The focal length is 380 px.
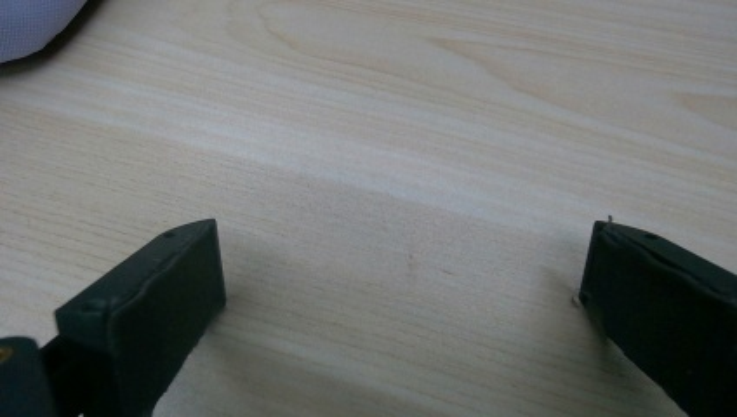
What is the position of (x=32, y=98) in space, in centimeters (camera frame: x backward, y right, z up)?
(-13.0, -11.6, 3.8)

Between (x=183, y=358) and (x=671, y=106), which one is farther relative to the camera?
(x=671, y=106)

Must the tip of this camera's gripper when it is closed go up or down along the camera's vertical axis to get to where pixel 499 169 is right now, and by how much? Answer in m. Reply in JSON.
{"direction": "up", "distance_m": 0.019}

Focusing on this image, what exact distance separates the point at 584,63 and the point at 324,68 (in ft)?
0.319

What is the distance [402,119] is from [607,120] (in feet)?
0.229

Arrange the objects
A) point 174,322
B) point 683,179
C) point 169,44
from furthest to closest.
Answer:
1. point 169,44
2. point 683,179
3. point 174,322

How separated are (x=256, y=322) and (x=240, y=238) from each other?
0.024 meters

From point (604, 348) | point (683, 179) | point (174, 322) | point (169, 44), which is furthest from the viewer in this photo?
point (169, 44)

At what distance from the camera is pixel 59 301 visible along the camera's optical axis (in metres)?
0.098

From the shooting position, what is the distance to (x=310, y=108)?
12.9 centimetres

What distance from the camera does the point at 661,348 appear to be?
2.61 inches

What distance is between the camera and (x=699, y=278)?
2.39 inches

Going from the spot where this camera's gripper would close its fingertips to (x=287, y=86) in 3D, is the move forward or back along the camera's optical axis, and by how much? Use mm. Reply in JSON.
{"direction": "forward", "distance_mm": 21}

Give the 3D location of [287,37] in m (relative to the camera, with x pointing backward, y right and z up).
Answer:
(-0.145, -0.031, 0.066)

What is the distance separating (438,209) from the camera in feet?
0.366

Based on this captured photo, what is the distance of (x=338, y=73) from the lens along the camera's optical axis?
0.448ft

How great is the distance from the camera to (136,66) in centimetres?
13.8

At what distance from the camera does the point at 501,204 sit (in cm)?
11.2

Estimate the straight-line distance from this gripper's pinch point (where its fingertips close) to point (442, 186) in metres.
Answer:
0.019

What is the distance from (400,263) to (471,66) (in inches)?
3.20

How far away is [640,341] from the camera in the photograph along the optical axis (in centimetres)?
7.1

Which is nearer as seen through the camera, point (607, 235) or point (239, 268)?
point (607, 235)

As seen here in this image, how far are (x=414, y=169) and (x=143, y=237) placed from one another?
82 mm

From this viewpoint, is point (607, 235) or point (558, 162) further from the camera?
point (558, 162)

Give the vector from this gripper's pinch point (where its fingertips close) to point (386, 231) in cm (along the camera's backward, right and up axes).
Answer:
(0.4, -0.3, 0.0)

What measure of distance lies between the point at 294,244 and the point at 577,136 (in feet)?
0.321

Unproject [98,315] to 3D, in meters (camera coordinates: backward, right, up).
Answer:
(-0.051, -0.037, -0.015)
